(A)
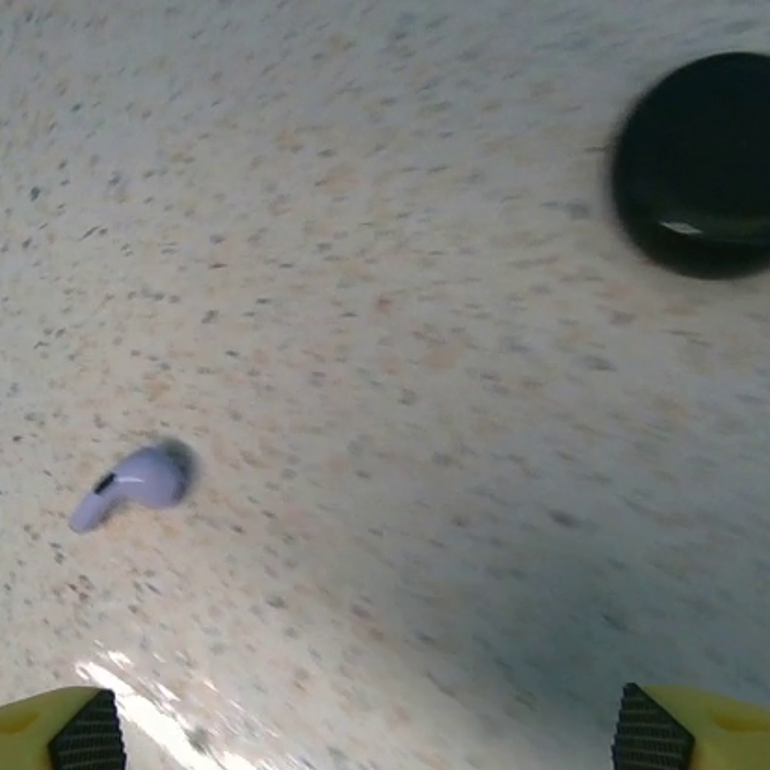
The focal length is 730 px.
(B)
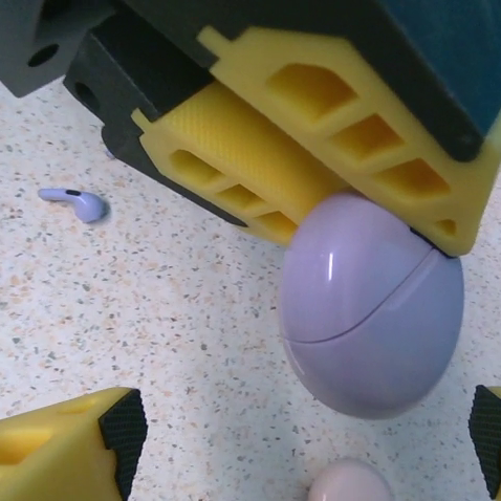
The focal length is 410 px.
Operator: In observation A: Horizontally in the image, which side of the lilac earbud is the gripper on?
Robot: Right
